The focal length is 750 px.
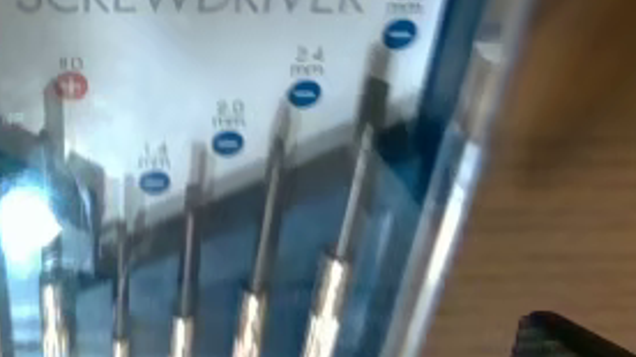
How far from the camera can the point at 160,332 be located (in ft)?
0.369

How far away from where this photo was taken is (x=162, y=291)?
108mm

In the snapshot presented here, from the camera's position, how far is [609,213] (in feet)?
0.410

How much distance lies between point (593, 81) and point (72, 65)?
69 mm

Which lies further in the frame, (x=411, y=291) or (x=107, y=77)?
(x=411, y=291)

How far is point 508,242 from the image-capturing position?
125mm

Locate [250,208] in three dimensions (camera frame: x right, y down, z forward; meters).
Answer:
(-0.010, 0.004, 0.104)

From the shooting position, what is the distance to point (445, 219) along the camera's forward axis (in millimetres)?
106

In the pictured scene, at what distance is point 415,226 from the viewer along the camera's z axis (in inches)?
4.23

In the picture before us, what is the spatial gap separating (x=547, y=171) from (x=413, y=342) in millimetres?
32

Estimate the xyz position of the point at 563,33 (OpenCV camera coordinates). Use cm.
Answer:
(3.0, -1.9, 10.3)

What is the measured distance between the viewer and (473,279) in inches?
5.09

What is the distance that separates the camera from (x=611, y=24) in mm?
104

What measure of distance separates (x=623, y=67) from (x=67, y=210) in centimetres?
7.6

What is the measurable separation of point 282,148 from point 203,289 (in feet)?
0.082

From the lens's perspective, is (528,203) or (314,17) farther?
(528,203)

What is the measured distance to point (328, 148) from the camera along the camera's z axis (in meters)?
0.102

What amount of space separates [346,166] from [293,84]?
15 mm

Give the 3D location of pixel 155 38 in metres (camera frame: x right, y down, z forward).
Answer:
(-0.019, -0.017, 0.087)
